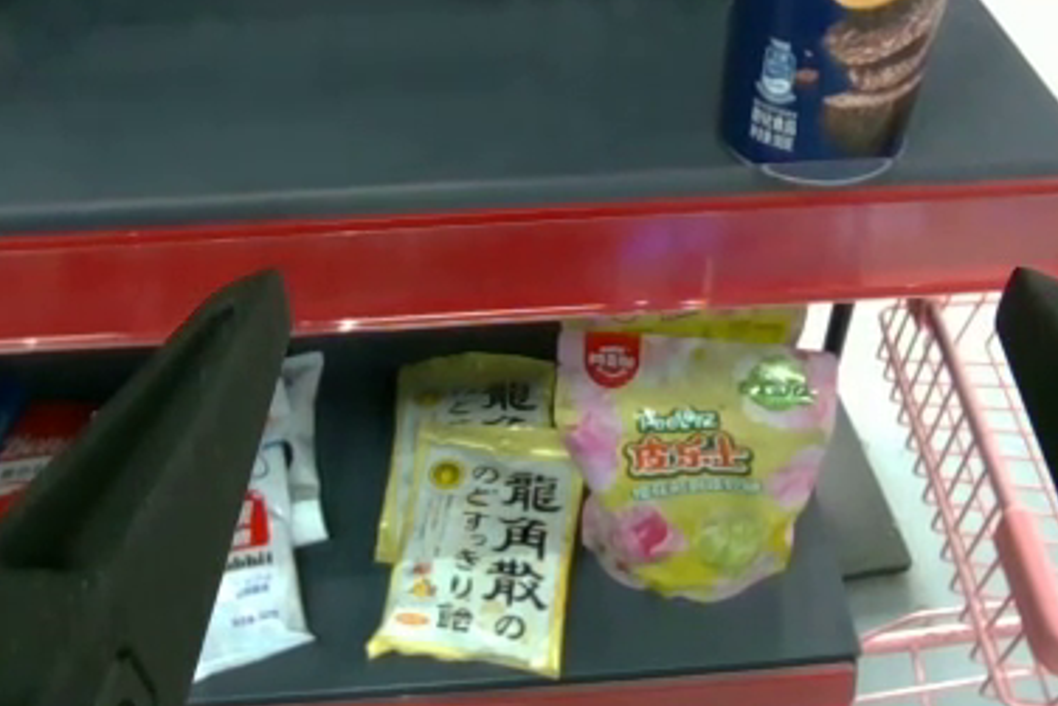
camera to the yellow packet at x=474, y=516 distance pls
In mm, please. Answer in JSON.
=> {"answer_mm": 681}
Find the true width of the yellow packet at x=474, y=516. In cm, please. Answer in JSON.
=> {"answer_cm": 11.6}
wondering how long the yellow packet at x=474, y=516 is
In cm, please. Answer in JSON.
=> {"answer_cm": 17.6}
